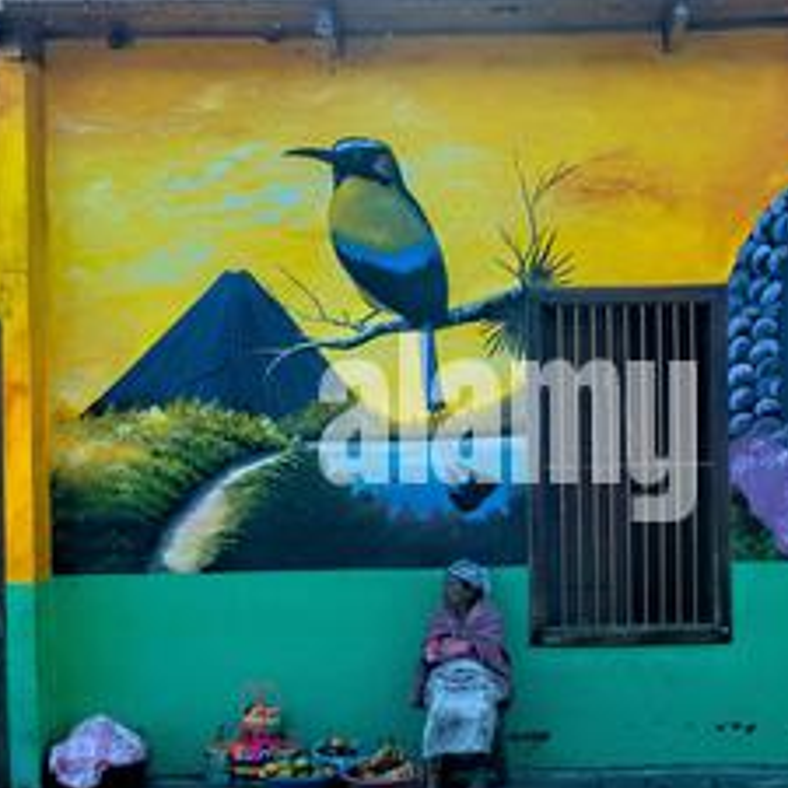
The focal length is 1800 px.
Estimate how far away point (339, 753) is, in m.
8.953
